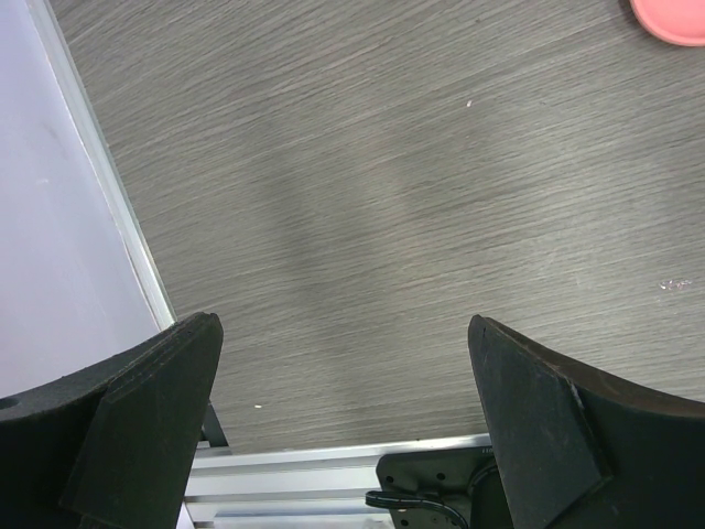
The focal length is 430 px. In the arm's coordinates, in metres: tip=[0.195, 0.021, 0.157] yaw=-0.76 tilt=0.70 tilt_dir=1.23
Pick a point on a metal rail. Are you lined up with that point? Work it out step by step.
Metal rail: pixel (331, 468)
Spot straight below the gripper: (416, 243)
Offset right in the picture ≈ -0.063 m
Offset up in the picture ≈ -0.194 m
Picture right, in the arm's axes = (cos(yaw), sin(yaw)) = (cos(-0.76), sin(-0.76)) = (0.725, -0.689)
Picture up, in the arm's axes = (-sin(yaw), cos(yaw)) = (0.689, 0.725)
Move = offset right * picture right + offset up * picture up = -0.063 * (0.725, -0.689) + (-0.194) * (0.689, 0.725) = (-0.179, -0.097) m
Goal = tip + move = (0.195, 0.021) + (-0.179, -0.097) = (0.016, -0.076) m
Distance to move = sqrt((-0.179)^2 + (-0.097)^2) = 0.204 m
Lined up (within 0.02 m)? 0.204 >= 0.02, so no
